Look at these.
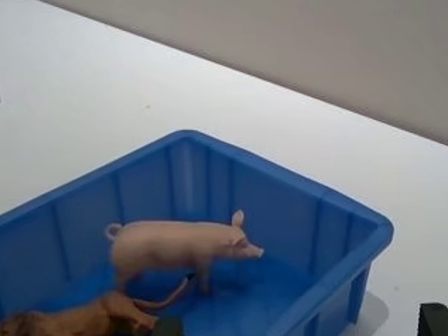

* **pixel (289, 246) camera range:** 375 millimeters.
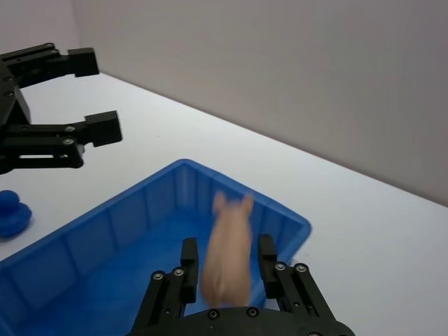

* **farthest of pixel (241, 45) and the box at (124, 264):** Pixel (241, 45).
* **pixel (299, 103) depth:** 500 millimeters.
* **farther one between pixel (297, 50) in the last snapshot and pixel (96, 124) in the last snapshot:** Pixel (297, 50) in the last snapshot.
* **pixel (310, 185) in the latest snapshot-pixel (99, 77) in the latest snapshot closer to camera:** Pixel (310, 185) in the latest snapshot.
